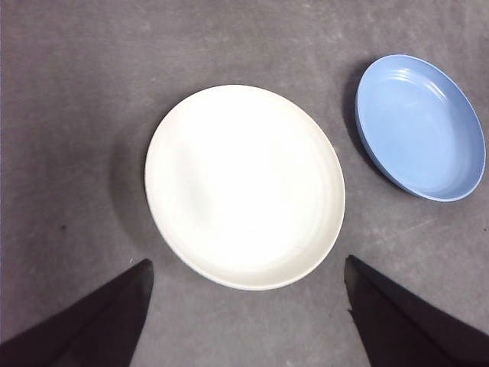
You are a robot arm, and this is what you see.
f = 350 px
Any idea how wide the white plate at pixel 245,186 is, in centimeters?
20.1
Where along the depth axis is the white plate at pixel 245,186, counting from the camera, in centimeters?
35.0
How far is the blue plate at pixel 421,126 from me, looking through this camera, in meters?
0.468
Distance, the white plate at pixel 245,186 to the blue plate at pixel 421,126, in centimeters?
27.4
